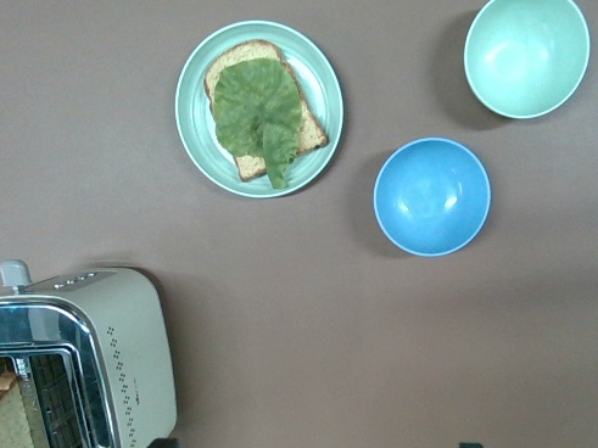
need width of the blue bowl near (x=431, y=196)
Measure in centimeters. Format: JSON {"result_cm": 13.6}
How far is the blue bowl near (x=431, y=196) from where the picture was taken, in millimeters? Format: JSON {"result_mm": 582}
